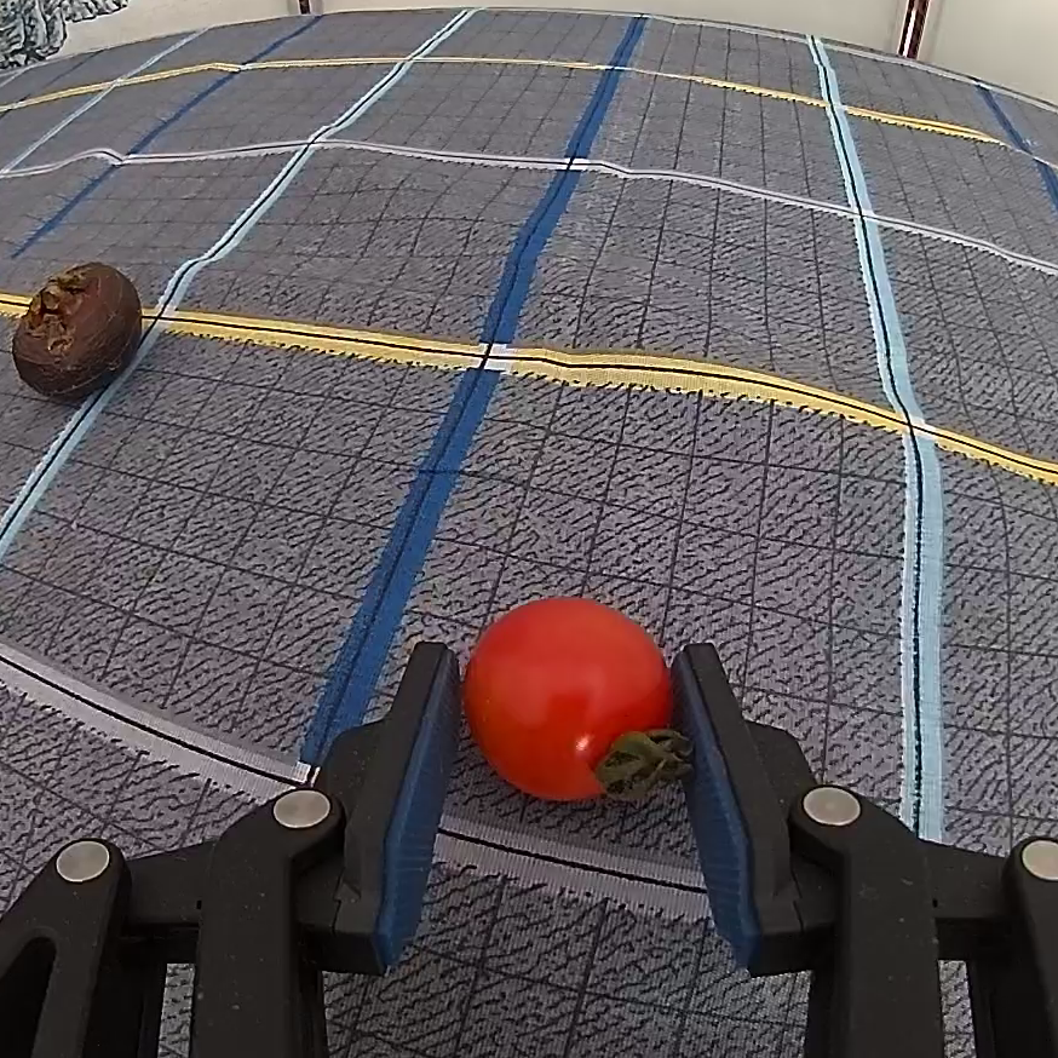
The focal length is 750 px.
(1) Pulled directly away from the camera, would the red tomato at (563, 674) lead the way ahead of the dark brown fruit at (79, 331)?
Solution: no
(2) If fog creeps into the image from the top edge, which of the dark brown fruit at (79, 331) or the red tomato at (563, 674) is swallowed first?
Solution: the dark brown fruit
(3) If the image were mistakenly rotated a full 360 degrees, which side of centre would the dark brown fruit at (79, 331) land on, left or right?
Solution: left
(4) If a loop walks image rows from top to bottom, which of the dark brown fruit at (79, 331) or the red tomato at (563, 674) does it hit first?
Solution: the dark brown fruit
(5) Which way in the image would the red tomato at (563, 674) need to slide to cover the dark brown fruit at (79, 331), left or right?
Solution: left
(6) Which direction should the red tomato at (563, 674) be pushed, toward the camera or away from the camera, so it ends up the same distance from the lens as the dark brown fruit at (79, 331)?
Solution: away from the camera
